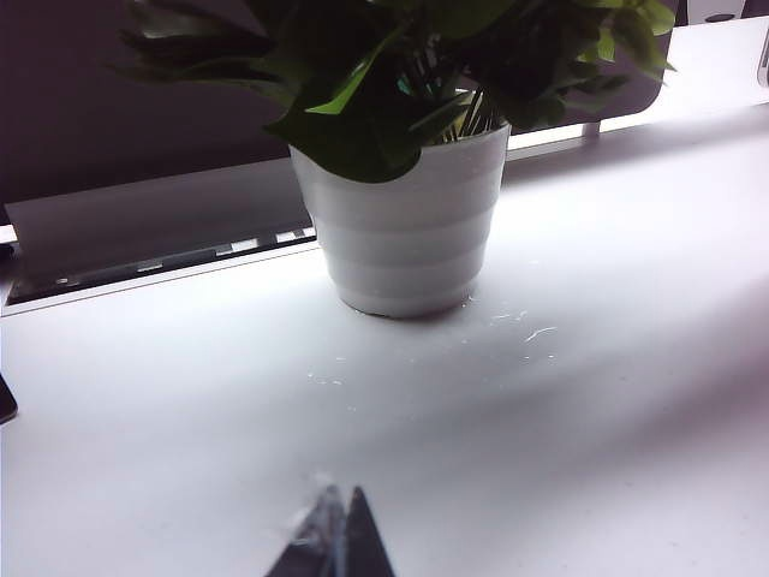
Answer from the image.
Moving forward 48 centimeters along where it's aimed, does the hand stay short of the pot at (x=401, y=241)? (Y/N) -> N
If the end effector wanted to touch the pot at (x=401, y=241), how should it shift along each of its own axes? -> right: 1.1 centimeters, then down: 6.2 centimeters, then forward: 25.4 centimeters
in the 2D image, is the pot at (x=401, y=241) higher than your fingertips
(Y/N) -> Y
